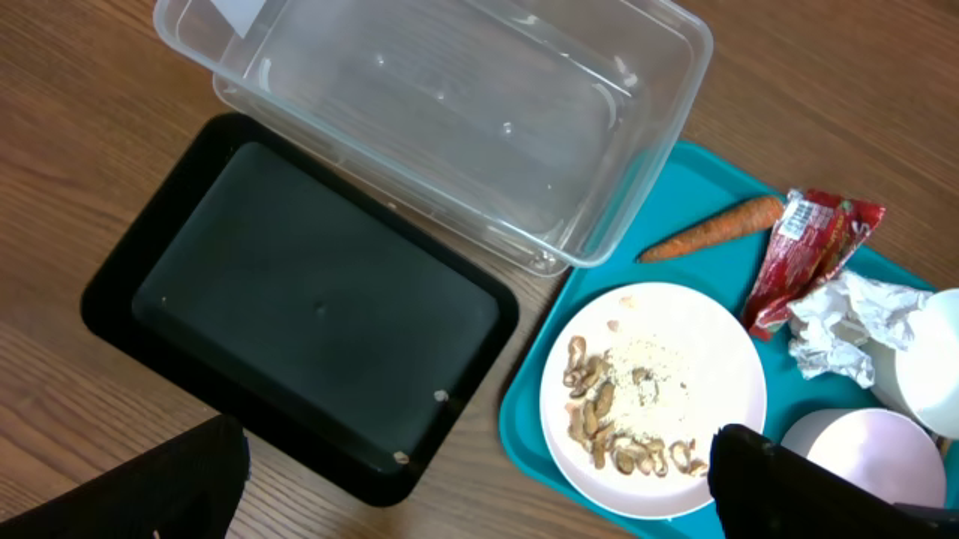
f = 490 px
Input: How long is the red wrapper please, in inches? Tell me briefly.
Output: 5 inches or so.
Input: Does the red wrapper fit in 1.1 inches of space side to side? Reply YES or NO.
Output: NO
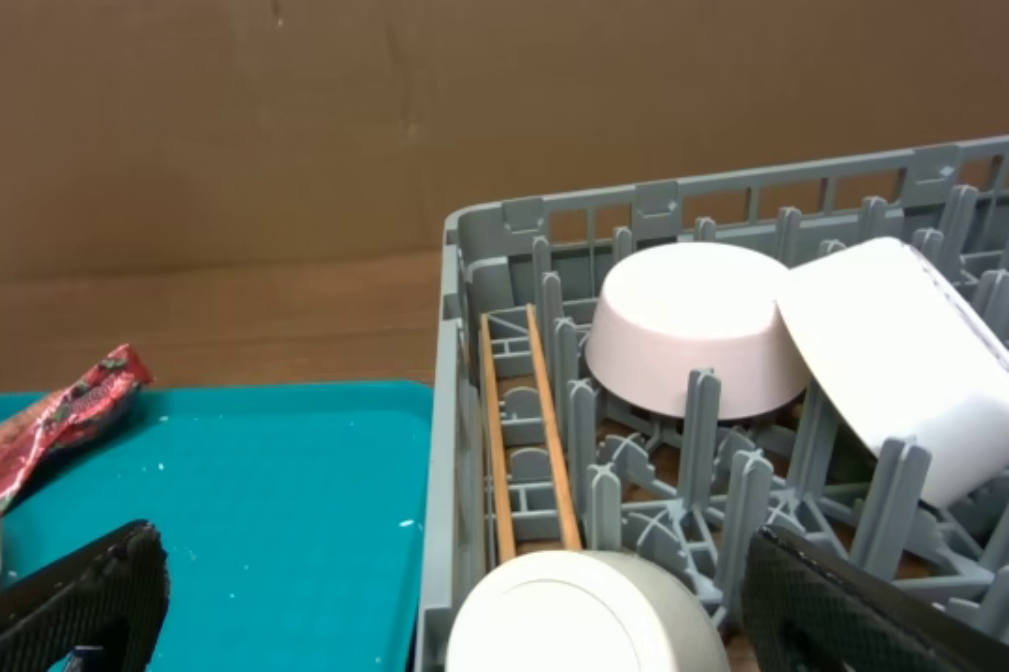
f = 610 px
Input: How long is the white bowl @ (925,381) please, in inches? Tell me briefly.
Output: 4 inches or so.
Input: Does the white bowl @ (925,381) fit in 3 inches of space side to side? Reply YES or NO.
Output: YES
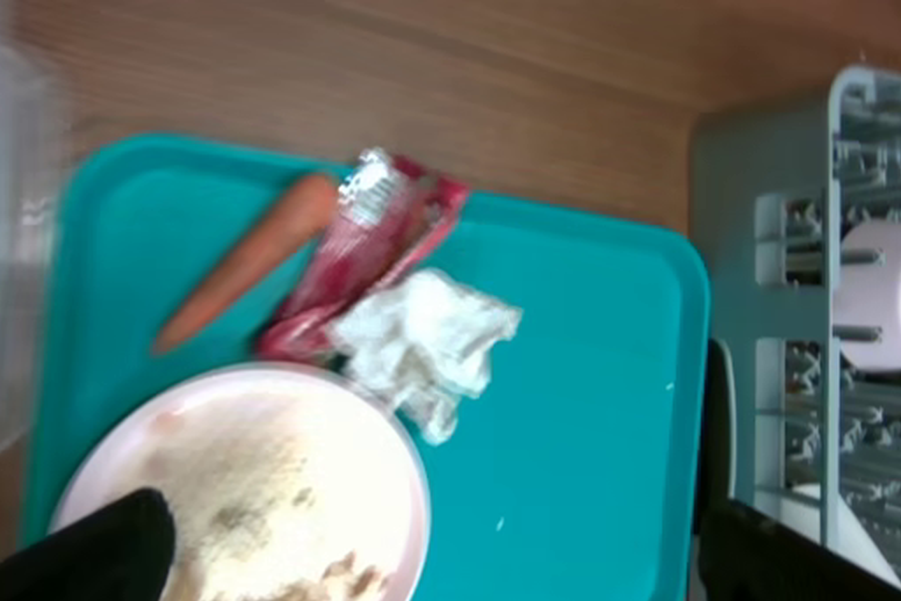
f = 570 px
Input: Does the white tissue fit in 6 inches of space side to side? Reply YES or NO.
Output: YES
